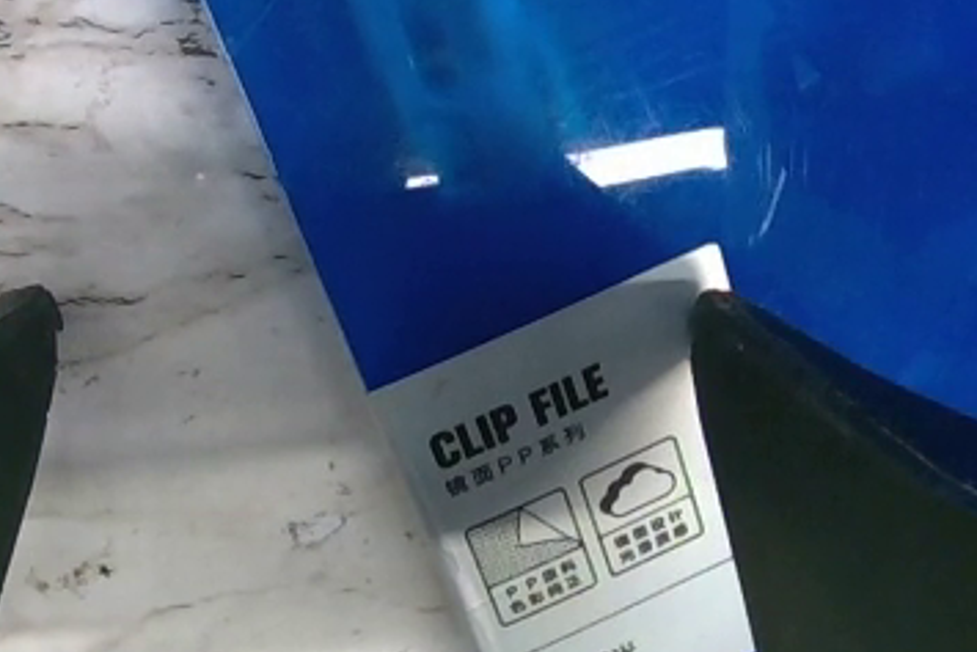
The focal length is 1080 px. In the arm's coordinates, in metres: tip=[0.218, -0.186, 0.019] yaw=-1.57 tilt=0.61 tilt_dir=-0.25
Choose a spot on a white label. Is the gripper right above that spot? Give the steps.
White label: pixel (604, 579)
Where the gripper would land: (370, 314)
Gap right in the picture ≈ 0.033 m
Gap up in the picture ≈ -0.041 m
Picture right, in the arm's axes = (cos(yaw), sin(yaw)) = (cos(-1.57), sin(-1.57)) = (0.001, -1.000)
Picture up, in the arm's axes = (-sin(yaw), cos(yaw)) = (1.000, 0.001)
Move = gap right × picture right + gap up × picture up = 0.033 × (0.001, -1.000) + (-0.041) × (1.000, 0.001) = (-0.041, -0.033) m
Target = tip + move = (0.218, -0.186) + (-0.041, -0.033) = (0.177, -0.219) m
Distance to move = √((-0.041)² + (-0.033)²) = 0.053 m
Lined up (within 0.02 m)? 0.053 ≥ 0.02, so no
